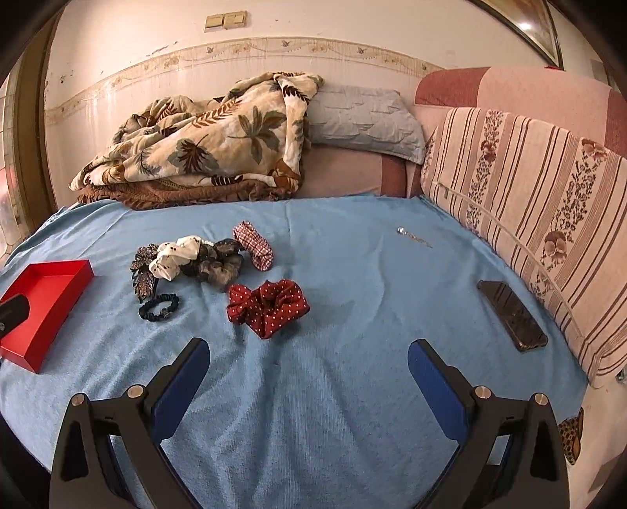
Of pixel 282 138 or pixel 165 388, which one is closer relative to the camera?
pixel 165 388

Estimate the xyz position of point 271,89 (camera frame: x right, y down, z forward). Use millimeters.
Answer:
(-118, -558, 581)

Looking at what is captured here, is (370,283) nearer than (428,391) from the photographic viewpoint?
No

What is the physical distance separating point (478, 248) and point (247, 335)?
1.720 ft

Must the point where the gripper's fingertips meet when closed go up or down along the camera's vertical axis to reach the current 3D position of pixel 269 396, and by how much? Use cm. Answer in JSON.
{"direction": "down", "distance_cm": 7.9}

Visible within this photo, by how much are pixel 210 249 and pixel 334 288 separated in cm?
18.7

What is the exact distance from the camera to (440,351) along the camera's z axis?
0.789 ft

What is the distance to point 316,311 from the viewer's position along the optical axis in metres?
0.297

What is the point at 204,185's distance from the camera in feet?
1.895

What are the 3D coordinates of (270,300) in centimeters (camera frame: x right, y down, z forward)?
(-4.5, 3.5, 26.9)

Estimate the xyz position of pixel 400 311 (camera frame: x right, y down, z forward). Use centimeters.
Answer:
(12.0, 5.4, 29.8)

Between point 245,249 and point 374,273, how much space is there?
0.203 meters

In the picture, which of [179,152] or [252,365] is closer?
[252,365]

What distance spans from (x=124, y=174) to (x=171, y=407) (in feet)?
2.432

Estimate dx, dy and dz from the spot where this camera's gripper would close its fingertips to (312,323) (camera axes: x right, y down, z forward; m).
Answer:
(0.002, 0.027, 0.150)

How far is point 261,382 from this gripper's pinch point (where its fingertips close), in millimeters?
115

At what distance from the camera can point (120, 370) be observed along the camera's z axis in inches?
7.34

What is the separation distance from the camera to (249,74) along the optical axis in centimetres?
66.5

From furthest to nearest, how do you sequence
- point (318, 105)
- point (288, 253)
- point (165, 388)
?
point (318, 105) → point (288, 253) → point (165, 388)

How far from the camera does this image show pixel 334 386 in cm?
20.9

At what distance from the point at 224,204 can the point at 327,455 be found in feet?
1.948

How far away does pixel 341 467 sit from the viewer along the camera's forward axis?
5.64 inches

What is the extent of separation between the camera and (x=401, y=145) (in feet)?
1.995

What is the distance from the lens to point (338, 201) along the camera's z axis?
0.631m

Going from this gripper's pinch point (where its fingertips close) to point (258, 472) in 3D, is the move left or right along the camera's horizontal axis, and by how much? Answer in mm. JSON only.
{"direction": "left", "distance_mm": 41}

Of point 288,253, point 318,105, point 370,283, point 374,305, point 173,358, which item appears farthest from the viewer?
point 318,105

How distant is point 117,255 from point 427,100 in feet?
3.619
